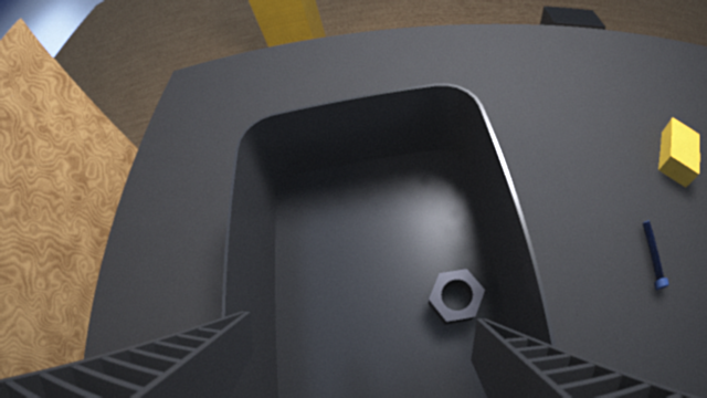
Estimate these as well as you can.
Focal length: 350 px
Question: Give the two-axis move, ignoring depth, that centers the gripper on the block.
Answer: 288 mm to the right and 89 mm up.

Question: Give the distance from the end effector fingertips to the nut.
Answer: About 119 mm.

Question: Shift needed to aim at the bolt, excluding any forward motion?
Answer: 230 mm to the right and 3 mm up.

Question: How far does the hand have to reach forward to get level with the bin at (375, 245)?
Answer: About 134 mm.

